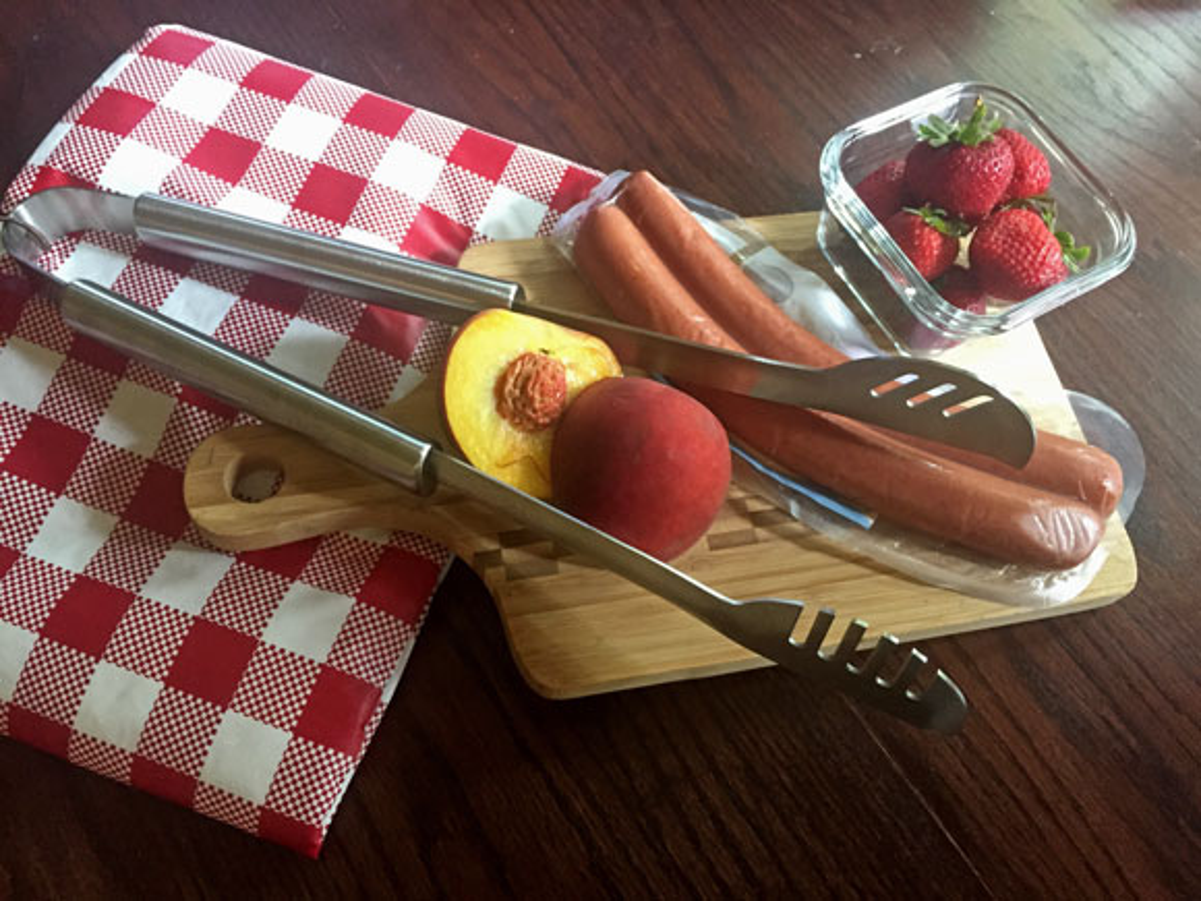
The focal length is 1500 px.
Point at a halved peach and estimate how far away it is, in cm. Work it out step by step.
Position in the image: (516, 392)
Edge pixels: (483, 471), (547, 322)
Apparent span = sqrt((547 - 483)^2 + (471 - 322)^2) = 162 px
Actual span: about 5.8 cm
Distance from the camera = focal length * actual span / apparent span = 1500 * 5.8 / 162 = 53.7 cm
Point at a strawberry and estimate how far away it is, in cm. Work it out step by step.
Position in the image: (959, 164)
Edge pixels: (918, 201), (999, 127)
Apparent span = sqrt((999 - 918)^2 + (201 - 127)^2) = 110 px
Actual span: about 4.2 cm
Distance from the camera = focal length * actual span / apparent span = 1500 * 4.2 / 110 = 57.3 cm
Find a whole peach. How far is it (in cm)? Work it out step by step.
Position in the image: (640, 464)
Edge pixels: (566, 411), (715, 516)
Apparent span = sqrt((715 - 566)^2 + (516 - 411)^2) = 182 px
Actual span: about 6.3 cm
Distance from the camera = focal length * actual span / apparent span = 1500 * 6.3 / 182 = 51.9 cm
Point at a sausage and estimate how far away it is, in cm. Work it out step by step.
Position in the image: (843, 438)
Edge pixels: (574, 255), (1067, 566)
Apparent span = sqrt((1067 - 574)^2 + (566 - 255)^2) = 583 px
Actual span: about 21.1 cm
Distance from the camera = focal length * actual span / apparent span = 1500 * 21.1 / 583 = 54.3 cm
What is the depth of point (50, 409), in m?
0.571
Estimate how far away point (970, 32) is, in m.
0.722
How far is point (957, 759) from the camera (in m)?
0.535
